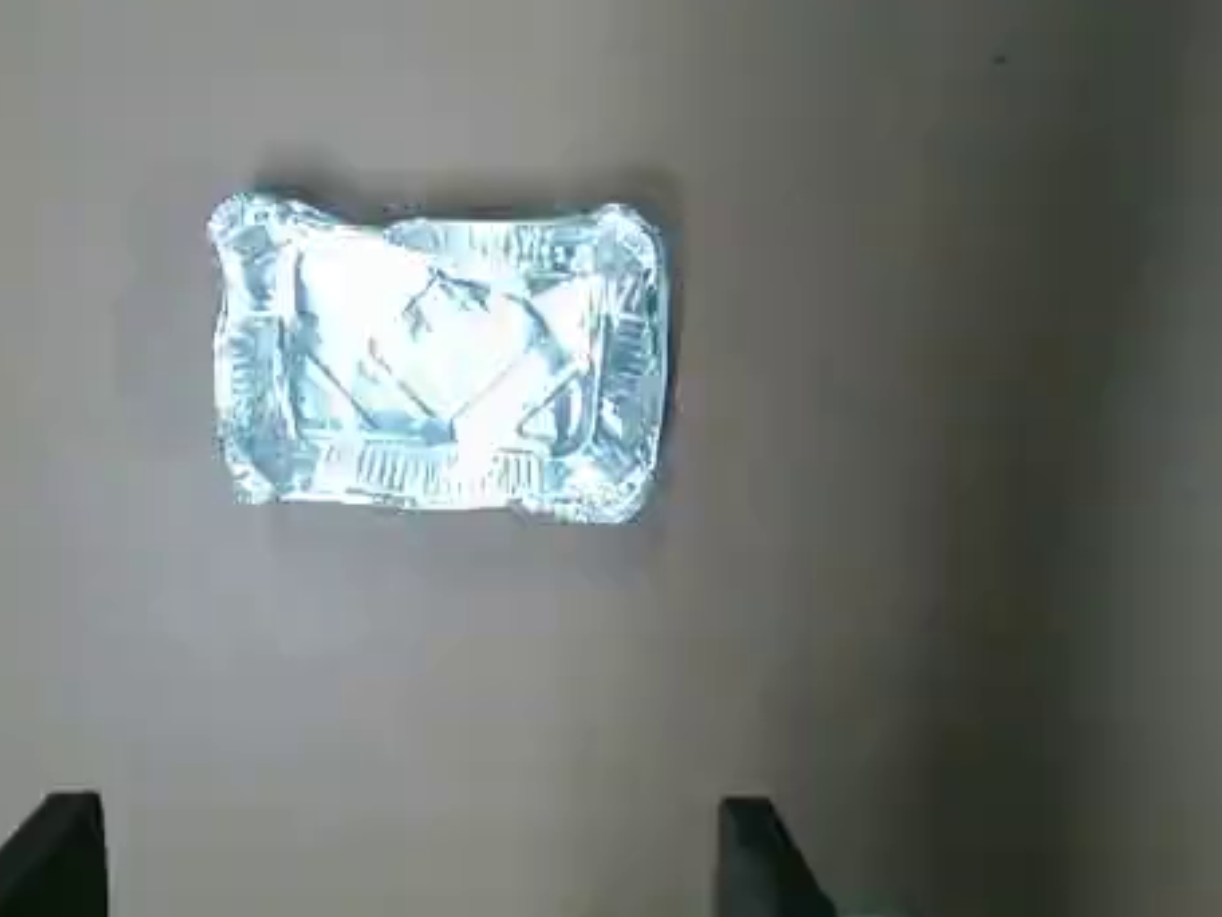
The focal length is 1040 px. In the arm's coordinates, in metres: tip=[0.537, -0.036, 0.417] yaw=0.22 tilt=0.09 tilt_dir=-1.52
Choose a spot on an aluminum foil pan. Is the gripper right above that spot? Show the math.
Aluminum foil pan: pixel (419, 365)
Going straight down, the gripper lands at: (482, 409)
Gap right in the image ≈ -0.033 m
Gap up in the image ≈ 0.024 m
Image right, in the arm's axes = (cos(yaw), sin(yaw)) = (cos(0.22), sin(0.22)) = (0.976, 0.218)
Image up, in the arm's axes = (-sin(yaw), cos(yaw)) = (-0.218, 0.976)
Move = gap right · image right + gap up · image up = -0.033 · (0.976, 0.218) + 0.024 · (-0.218, 0.976) = (-0.037, 0.016) m
Goal = tip + move = (0.537, -0.036) + (-0.037, 0.016) = (0.500, -0.020) m
Distance to move = √((-0.037)² + 0.016²) = 0.040 m
Lined up (within 0.02 m)? 0.040 ≥ 0.02, so no
